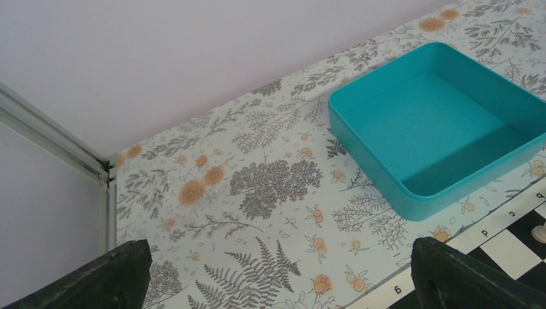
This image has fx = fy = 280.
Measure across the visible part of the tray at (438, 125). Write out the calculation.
True span ≈ 19.5 cm
Opposite edges: (360, 166), (510, 81)
Span in the image = √((510 - 360)² + (166 - 81)²) = 172 px
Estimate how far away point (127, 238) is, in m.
0.392
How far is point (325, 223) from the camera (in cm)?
33.6
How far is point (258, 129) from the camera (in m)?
0.447
